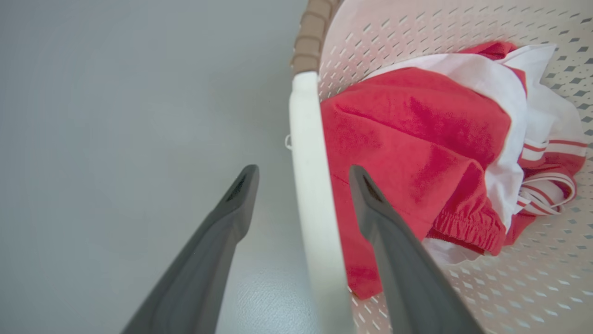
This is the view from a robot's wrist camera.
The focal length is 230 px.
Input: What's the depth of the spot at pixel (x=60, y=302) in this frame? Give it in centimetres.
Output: 20.9 cm.
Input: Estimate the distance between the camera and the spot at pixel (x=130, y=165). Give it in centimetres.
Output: Looks like 22.1 cm.
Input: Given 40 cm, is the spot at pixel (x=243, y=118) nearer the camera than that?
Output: yep
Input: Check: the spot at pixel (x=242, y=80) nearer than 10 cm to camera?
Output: nope
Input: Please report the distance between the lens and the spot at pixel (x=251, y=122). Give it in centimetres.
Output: Maybe 23.1 cm.
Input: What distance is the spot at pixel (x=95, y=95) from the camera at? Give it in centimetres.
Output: 21.9 cm.
